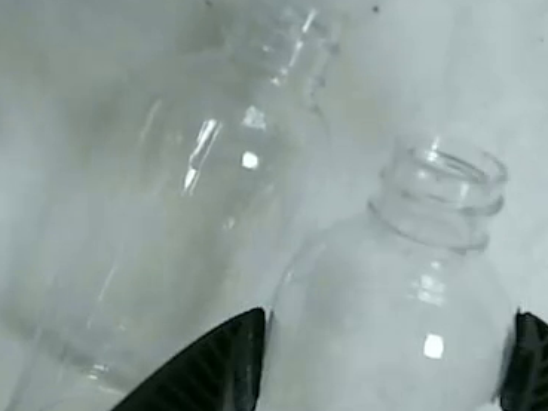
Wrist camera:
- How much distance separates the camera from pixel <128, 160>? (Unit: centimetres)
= 16.5
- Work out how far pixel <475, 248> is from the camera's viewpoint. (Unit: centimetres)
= 16.6
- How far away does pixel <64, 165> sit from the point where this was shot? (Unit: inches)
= 6.5
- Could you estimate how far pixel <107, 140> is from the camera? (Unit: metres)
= 0.164
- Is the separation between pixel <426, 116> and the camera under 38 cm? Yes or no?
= yes
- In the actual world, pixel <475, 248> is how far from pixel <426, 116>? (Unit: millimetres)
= 36
